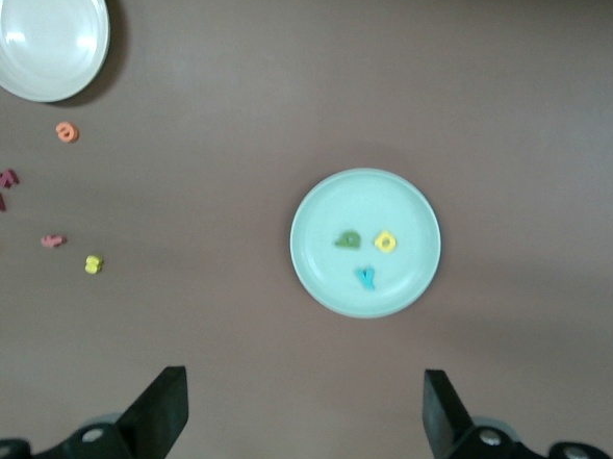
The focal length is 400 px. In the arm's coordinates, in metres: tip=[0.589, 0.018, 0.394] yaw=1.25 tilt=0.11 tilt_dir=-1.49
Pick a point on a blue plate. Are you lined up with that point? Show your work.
Blue plate: pixel (366, 240)
Spot straight below the gripper: (354, 229)
Gap right in the image ≈ 0.017 m
Gap up in the image ≈ -0.016 m
Image right, in the arm's axes = (cos(yaw), sin(yaw)) = (cos(1.25), sin(1.25)) = (0.315, 0.949)
Image up, in the arm's axes = (-sin(yaw), cos(yaw)) = (-0.949, 0.315)
Move = gap right · image right + gap up · image up = 0.017 · (0.315, 0.949) + (-0.016) · (-0.949, 0.315) = (0.021, 0.011) m
Target = tip + move = (0.589, 0.018) + (0.021, 0.011) = (0.610, 0.029) m
Length of the move = √(0.021² + 0.011²) = 0.024 m
Lined up (within 0.02 m)? 0.024 ≥ 0.02, so no
